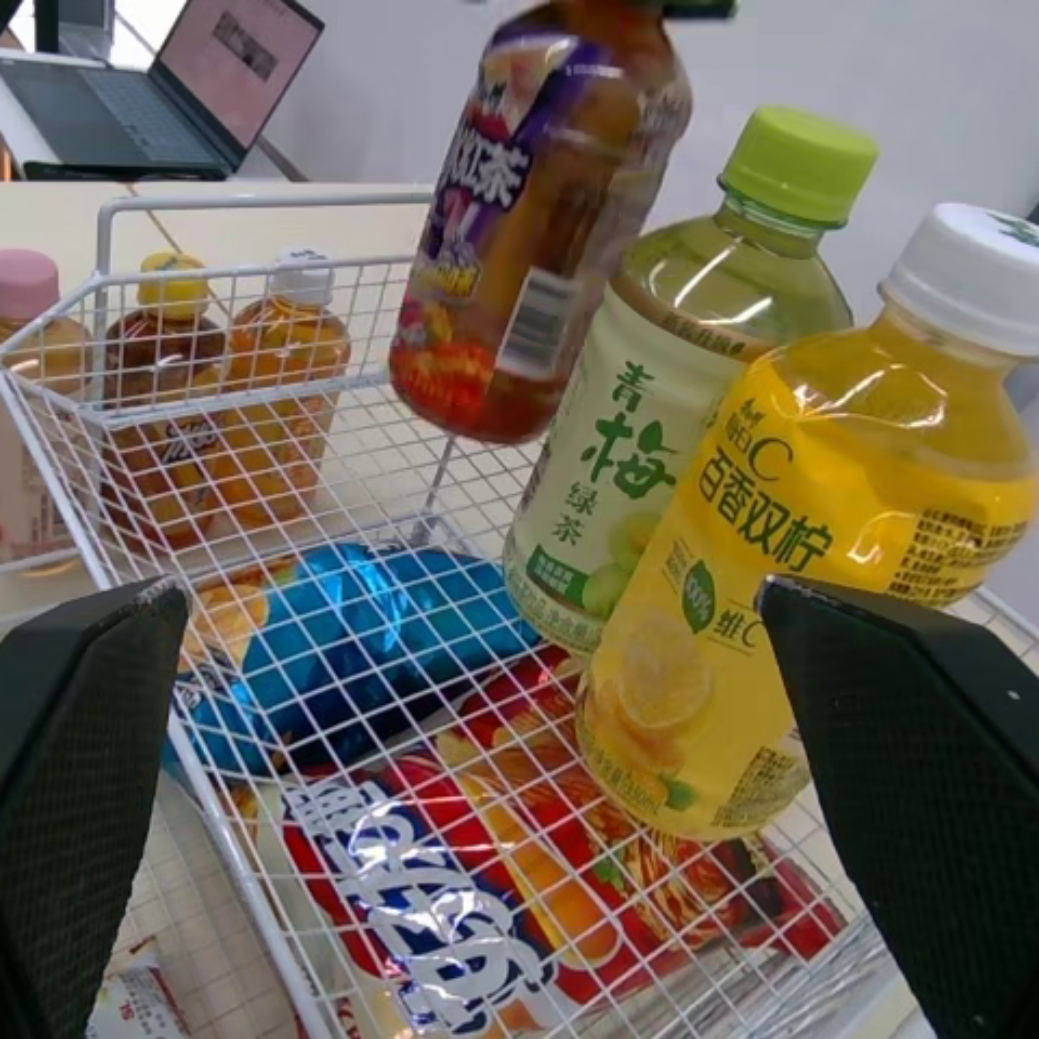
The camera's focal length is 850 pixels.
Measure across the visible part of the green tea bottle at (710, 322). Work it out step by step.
True size ≈ 15.2 cm
Edge pixels: (506, 581), (861, 133)
Size in the image = √((861 − 506)² + (581 − 133)²) = 572 px
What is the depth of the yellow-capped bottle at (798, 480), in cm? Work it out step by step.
True size ≈ 5.7 cm
Edge pixels: (719, 411), (941, 604)
Size in the image = √((941 − 719)² + (604 − 411)²) = 294 px
Distance from the camera = focal length × true size ÷ size in the image = 850 × 5.7 ÷ 294 = 16.5 cm
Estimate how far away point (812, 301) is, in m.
0.198
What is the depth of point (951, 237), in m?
0.144
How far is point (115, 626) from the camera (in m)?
0.079
